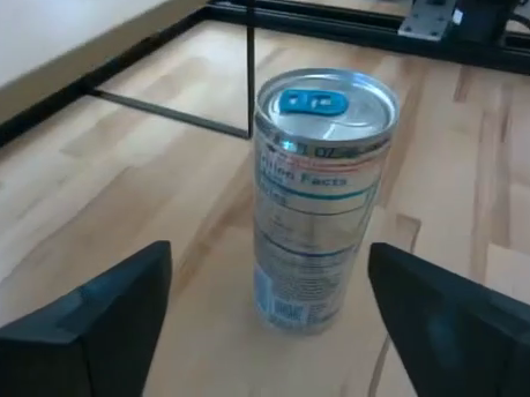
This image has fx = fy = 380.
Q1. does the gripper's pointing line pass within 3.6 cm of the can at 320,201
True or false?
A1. true

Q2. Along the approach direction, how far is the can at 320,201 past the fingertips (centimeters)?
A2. About 4 cm along the axis.

